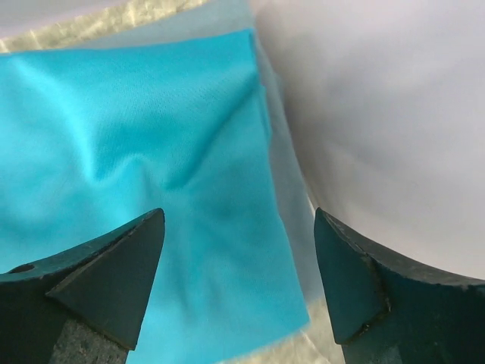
Test item: indicate whether the bright teal t-shirt at column 151, row 152 is located left or right of the gripper.
left
How far must the end effector move forward until its tips are level with the bright teal t-shirt at column 151, row 152 (mm)?
39
